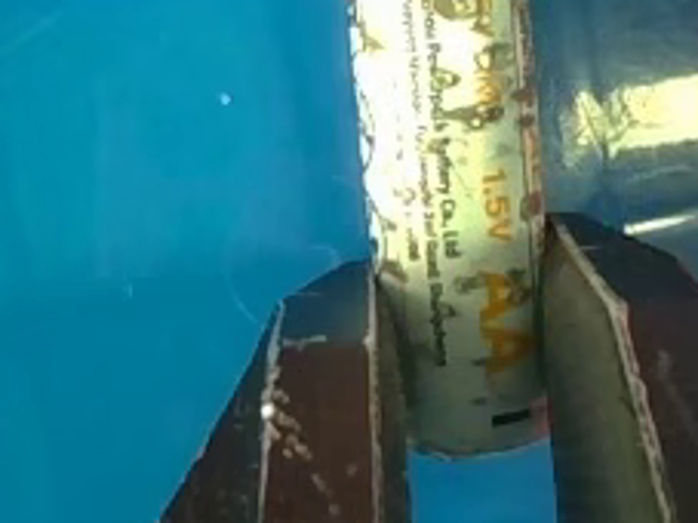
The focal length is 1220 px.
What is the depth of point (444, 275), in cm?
9.6
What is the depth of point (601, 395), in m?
0.078
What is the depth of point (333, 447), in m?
0.072
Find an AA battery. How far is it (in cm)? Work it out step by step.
Pixel: (441, 99)
Endpoints: (361, 147), (536, 131)
Apparent size = sqrt((536 - 361)^2 + (147 - 131)^2) = 176 px
True size ≈ 1.4 cm
Distance = focal length * true size / apparent size = 1220 * 1.4 / 176 = 9.7 cm
